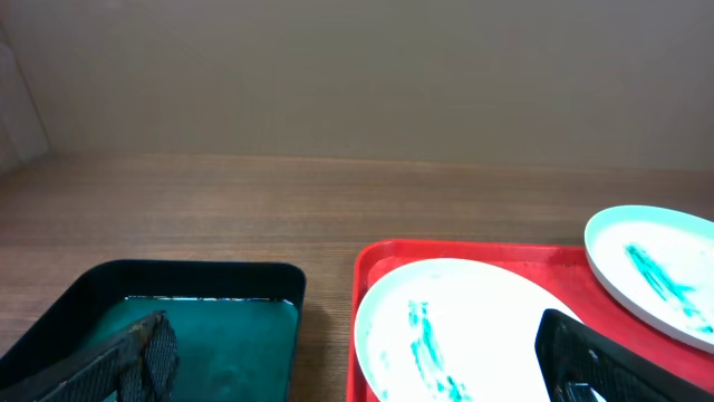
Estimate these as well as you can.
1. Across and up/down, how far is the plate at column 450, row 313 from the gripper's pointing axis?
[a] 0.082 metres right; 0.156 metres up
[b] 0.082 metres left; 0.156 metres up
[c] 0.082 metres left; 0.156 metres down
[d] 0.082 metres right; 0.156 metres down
[d] 0.082 metres right; 0.156 metres down
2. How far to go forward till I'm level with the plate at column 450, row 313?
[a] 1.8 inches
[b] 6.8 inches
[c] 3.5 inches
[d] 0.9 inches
[b] 6.8 inches
